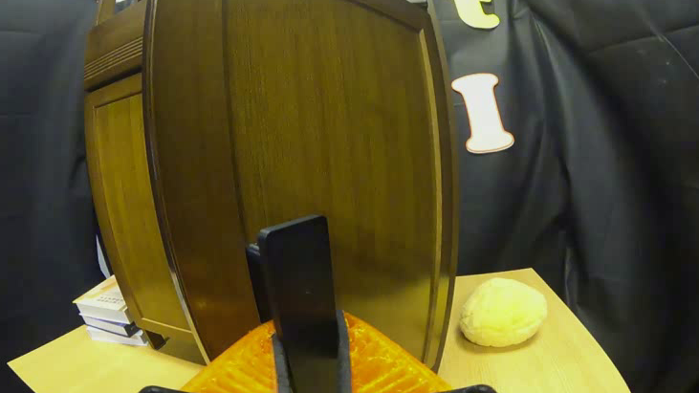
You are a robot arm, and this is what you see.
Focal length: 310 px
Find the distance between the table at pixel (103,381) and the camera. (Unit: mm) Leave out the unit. 343
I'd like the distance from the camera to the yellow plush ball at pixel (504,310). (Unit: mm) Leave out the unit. 472
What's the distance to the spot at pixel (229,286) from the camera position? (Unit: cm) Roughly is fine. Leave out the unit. 14
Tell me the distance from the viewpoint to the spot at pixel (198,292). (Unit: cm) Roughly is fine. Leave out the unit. 12
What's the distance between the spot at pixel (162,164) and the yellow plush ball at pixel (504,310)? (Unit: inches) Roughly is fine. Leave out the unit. 22
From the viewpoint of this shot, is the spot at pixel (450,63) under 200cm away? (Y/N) Y
